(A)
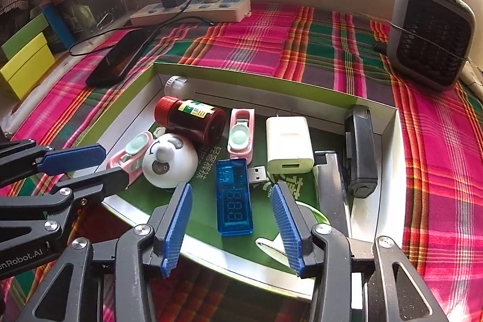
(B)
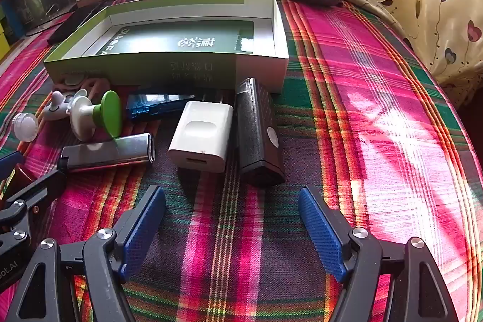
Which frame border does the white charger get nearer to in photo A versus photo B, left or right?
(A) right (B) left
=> (A) right
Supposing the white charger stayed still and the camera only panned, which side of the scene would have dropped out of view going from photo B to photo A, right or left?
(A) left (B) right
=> (B) right
